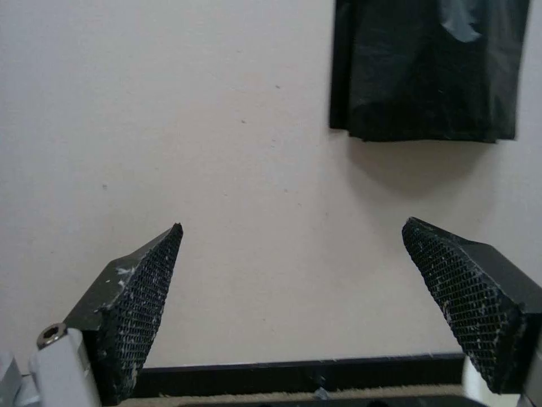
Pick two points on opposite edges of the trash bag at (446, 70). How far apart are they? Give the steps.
Physical size ≈ 28.6 cm
Edge pixels: (333, 69), (518, 71)
Apparent size = √((518 - 333)² + (71 - 69)²) = 185 px
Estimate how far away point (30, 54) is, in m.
0.456
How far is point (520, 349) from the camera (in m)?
0.078
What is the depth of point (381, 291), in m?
0.551
